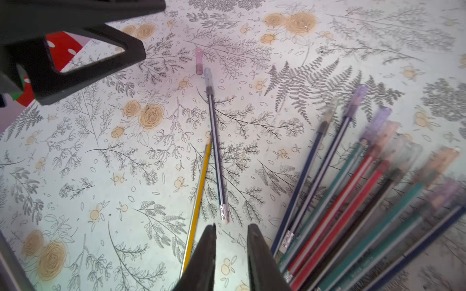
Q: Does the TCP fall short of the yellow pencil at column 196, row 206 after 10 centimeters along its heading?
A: Nope.
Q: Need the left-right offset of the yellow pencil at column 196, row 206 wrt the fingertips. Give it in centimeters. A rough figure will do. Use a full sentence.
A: The lateral move that lines the hand up with the yellow pencil at column 196, row 206 is 4 centimeters to the left.
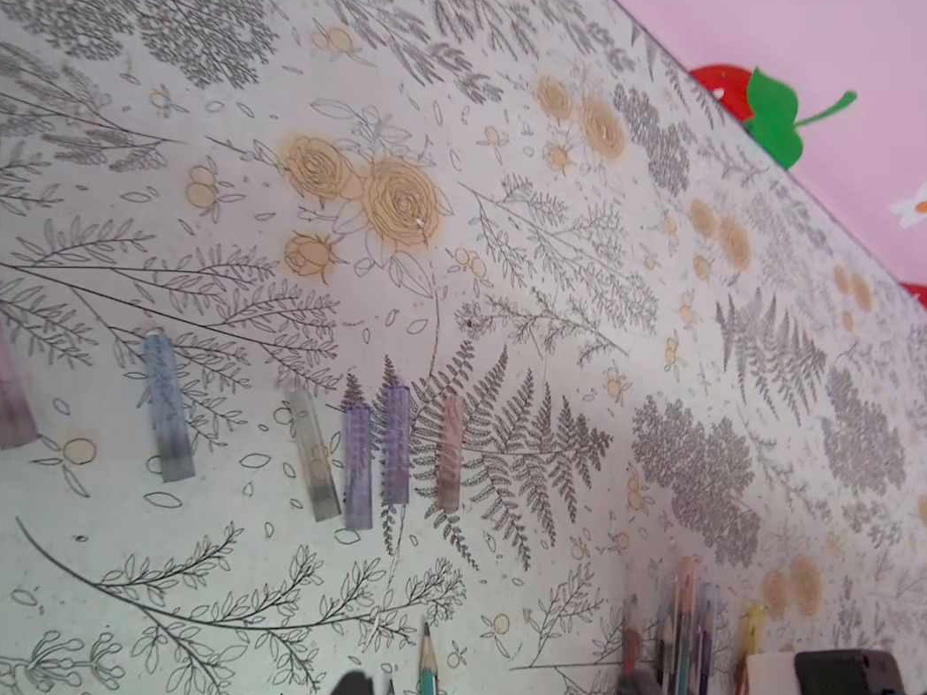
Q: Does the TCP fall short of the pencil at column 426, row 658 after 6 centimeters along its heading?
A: Yep.
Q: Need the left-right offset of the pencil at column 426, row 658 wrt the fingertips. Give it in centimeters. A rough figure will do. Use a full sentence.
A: The lateral move that lines the hand up with the pencil at column 426, row 658 is 3 centimeters to the left.
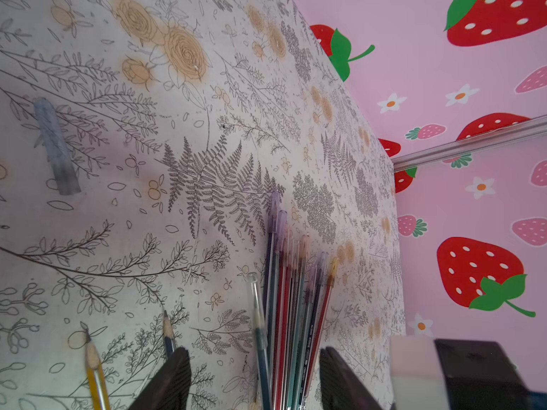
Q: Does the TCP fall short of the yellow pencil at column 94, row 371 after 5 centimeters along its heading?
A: Nope.
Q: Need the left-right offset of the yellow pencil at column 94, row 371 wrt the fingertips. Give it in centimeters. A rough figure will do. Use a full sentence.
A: The lateral move that lines the hand up with the yellow pencil at column 94, row 371 is 9 centimeters to the left.
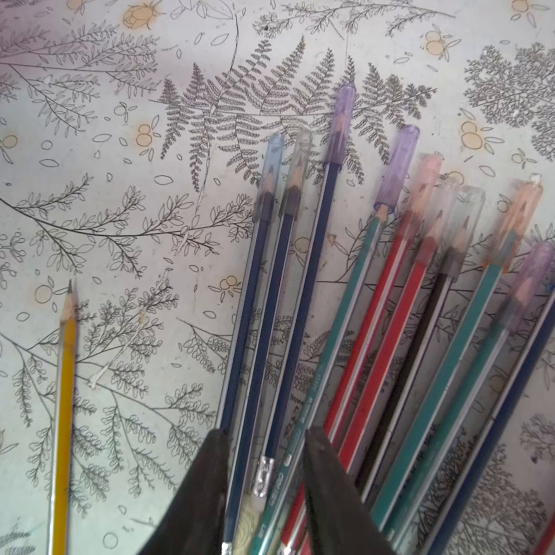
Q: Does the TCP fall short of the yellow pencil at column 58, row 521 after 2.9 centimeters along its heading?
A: Nope.
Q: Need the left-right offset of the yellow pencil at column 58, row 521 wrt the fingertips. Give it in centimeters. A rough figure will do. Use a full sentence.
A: The lateral move that lines the hand up with the yellow pencil at column 58, row 521 is 9 centimeters to the left.
